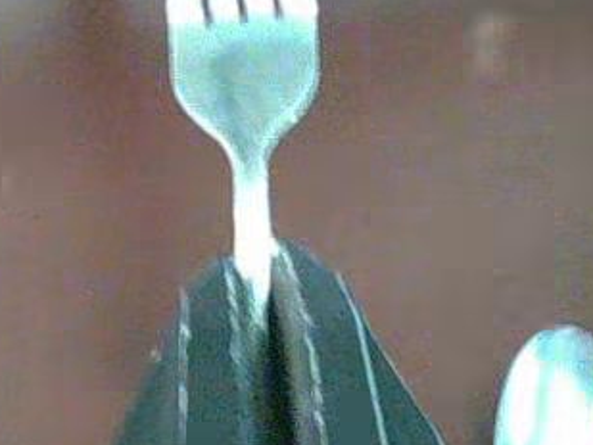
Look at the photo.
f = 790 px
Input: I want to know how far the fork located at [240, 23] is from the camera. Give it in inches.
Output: The depth is 4.7 in.
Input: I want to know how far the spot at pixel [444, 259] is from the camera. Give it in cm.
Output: The depth is 26.7 cm.
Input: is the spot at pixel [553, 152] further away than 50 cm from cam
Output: No.
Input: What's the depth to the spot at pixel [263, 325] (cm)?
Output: Looks like 8.5 cm.
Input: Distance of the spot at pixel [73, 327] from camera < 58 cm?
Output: Yes.
